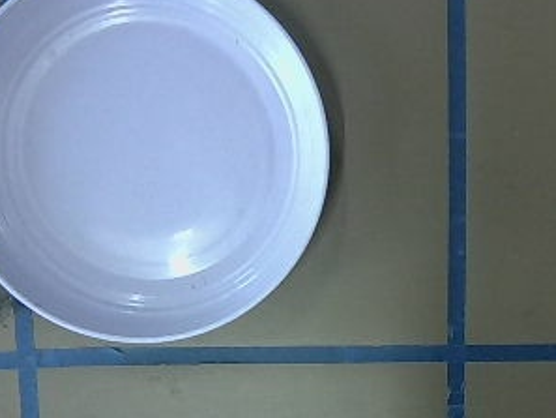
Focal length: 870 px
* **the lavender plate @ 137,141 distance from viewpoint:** 0.491m
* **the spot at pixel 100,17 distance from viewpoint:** 0.485m
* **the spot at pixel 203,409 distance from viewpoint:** 0.494m
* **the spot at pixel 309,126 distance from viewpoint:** 0.467m
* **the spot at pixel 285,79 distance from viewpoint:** 0.470m
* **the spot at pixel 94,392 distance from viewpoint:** 0.501m
